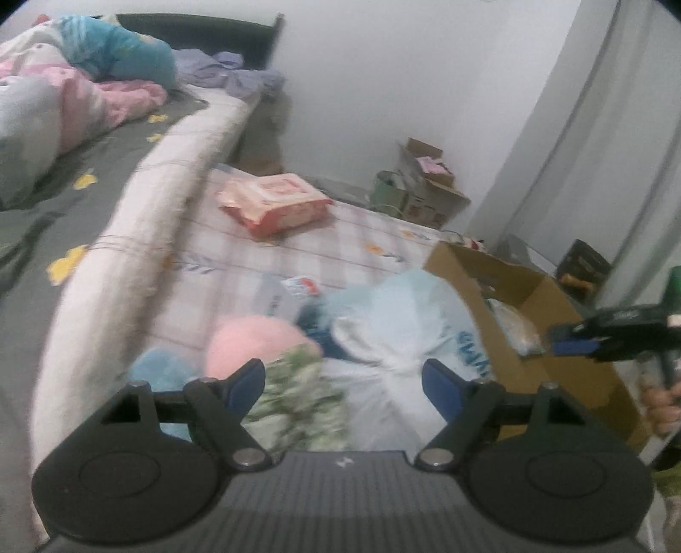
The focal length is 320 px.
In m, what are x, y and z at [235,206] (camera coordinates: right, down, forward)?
(-0.174, -0.132, 0.471)

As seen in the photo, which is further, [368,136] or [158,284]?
[368,136]

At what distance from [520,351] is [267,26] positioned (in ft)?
6.15

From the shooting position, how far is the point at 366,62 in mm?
1505

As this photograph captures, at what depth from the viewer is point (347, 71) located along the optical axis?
1535 millimetres

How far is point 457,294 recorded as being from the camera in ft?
1.14

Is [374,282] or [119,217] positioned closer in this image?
[119,217]

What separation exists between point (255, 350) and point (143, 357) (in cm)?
11.5

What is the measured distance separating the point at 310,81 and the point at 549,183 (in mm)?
1491

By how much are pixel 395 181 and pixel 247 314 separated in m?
1.70

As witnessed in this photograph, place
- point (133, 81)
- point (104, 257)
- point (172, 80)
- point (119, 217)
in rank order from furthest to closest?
point (172, 80), point (133, 81), point (119, 217), point (104, 257)

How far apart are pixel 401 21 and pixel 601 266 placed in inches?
65.71

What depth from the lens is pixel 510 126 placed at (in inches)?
54.90

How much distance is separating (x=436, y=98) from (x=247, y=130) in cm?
119.8

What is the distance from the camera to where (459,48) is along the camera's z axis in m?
1.44

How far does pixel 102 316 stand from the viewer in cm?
21.1

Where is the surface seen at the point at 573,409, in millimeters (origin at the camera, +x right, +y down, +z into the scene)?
(68, 35, 71)

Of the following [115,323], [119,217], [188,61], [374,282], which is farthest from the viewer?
[188,61]

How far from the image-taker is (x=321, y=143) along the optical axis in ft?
6.02

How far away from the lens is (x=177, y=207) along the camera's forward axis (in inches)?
14.86

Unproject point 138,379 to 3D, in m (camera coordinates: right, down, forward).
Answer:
(-0.181, 0.078, 0.226)

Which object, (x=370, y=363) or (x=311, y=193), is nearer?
(x=370, y=363)

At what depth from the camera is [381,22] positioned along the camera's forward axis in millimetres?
1329
